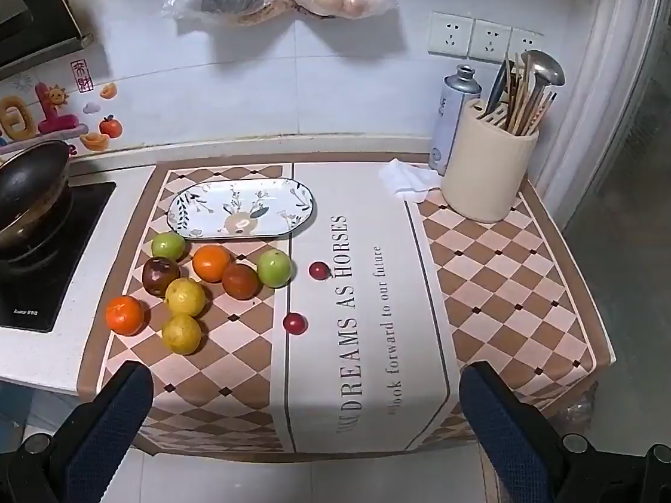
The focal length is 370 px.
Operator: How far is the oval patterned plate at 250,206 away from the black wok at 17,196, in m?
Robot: 0.570 m
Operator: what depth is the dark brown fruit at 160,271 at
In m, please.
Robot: 0.540 m
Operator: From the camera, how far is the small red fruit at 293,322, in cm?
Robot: 52.3 cm
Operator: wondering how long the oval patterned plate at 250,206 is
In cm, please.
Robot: 27.9 cm
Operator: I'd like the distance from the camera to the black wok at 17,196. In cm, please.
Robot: 66.0 cm
